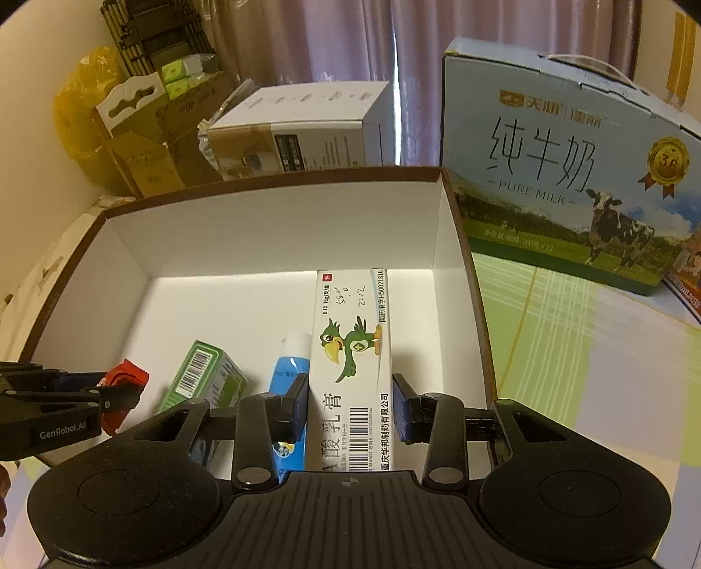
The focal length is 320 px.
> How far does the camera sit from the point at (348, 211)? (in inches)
10.3
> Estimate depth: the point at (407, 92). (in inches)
40.7
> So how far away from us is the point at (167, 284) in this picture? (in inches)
13.5
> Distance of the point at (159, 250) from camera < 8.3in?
nope
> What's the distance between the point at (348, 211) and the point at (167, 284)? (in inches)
9.3
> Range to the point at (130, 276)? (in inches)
12.3
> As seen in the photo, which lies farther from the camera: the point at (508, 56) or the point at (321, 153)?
point at (321, 153)
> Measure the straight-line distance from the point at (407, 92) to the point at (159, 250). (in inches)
43.8
